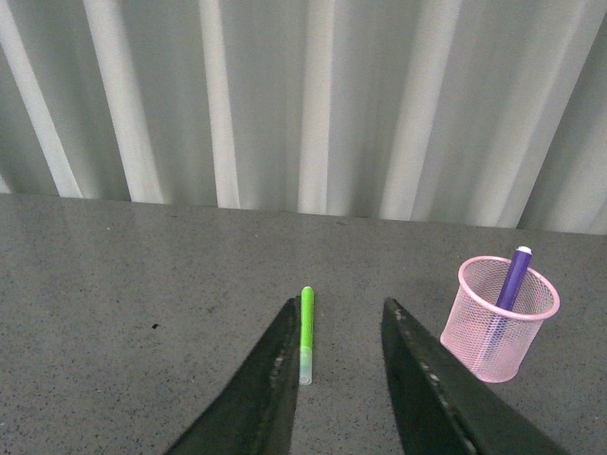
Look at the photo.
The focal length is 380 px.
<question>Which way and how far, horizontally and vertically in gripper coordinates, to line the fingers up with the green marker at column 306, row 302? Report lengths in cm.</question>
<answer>left by 0.4 centimeters, down by 23.2 centimeters</answer>
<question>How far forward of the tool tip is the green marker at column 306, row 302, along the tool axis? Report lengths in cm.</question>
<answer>27.7 centimeters</answer>
